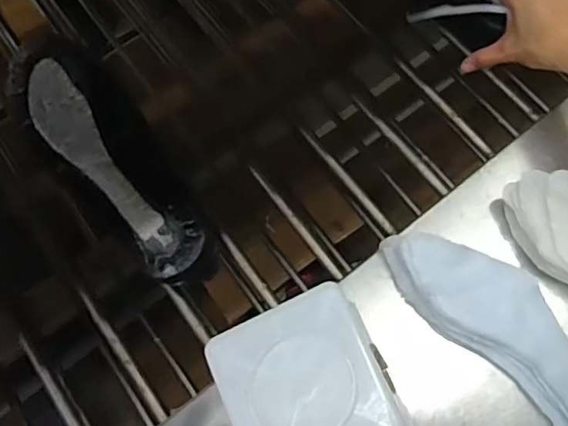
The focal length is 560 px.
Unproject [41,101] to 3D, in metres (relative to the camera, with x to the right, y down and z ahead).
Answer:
(-0.220, -0.104, 0.551)

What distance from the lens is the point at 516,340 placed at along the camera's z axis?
40.7cm

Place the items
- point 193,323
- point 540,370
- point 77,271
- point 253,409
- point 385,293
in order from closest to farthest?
point 253,409
point 540,370
point 385,293
point 193,323
point 77,271

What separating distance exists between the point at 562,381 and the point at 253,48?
2.550 ft

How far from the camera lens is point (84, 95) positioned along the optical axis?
21.38 inches

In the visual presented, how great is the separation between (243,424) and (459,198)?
0.844 feet

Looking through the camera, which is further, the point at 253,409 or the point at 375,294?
the point at 375,294

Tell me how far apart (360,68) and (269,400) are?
75.2 centimetres

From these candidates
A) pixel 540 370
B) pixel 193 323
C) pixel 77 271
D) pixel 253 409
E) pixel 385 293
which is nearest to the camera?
pixel 253 409

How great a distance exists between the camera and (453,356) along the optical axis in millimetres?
437

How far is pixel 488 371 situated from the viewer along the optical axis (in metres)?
0.43

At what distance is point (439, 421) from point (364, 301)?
10.9 cm

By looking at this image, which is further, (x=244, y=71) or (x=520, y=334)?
(x=244, y=71)

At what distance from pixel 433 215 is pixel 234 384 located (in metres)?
0.22

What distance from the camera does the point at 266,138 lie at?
36.33 inches

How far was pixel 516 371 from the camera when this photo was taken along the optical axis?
0.41 metres

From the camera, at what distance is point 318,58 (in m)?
1.00

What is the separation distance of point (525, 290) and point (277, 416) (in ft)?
0.69

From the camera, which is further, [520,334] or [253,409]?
[520,334]

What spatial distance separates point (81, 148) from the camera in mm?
527

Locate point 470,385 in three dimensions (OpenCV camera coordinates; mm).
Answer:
(148, 137, 426)

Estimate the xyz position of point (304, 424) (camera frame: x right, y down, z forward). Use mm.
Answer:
(14, 129, 345)

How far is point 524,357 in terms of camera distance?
405 millimetres
